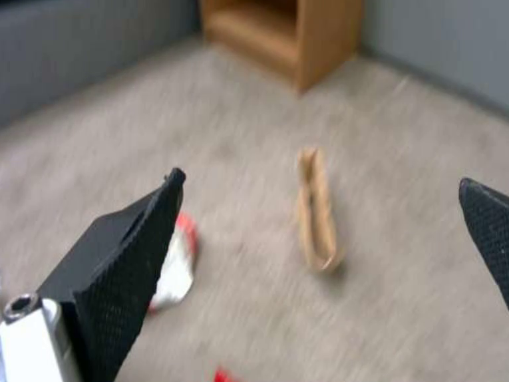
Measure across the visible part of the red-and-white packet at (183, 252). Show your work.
True size ≈ 13.8 cm
Endpoints: (167, 305), (194, 220)
Apparent size = sqrt((194 - 167)^2 + (305 - 220)^2) = 89 px
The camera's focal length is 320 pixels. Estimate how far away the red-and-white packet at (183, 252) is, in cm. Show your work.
Depth = focal length * true size / apparent size = 320 * 13.8 / 89 = 49.6 cm
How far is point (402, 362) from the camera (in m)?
0.433
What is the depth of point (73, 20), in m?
0.779
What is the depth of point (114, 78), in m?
0.903
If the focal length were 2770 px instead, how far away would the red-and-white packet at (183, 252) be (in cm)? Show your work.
Depth = focal length * true size / apparent size = 2770 * 13.8 / 89 = 429.5 cm
